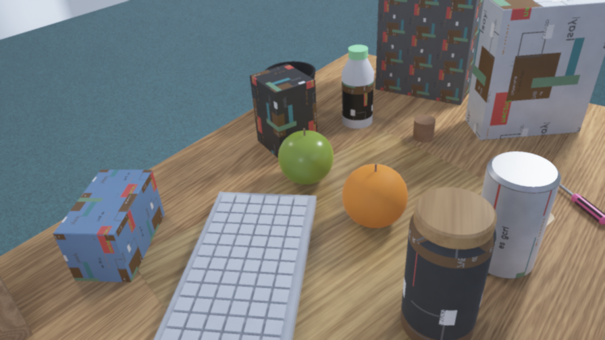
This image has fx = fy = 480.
Question: What depth does the camera see the spot at (53, 197) at? Use a full sentence.
Answer: Measured from the camera, the spot at (53, 197) is 227.3 centimetres away.

Question: What depth does the camera see the box near (111, 226) at? Use a full sentence.
Answer: Measured from the camera, the box near (111, 226) is 49.9 centimetres away.

Question: What depth does the camera see the spot at (328, 268) at? Use a full sentence.
Answer: Measured from the camera, the spot at (328, 268) is 53.1 centimetres away.

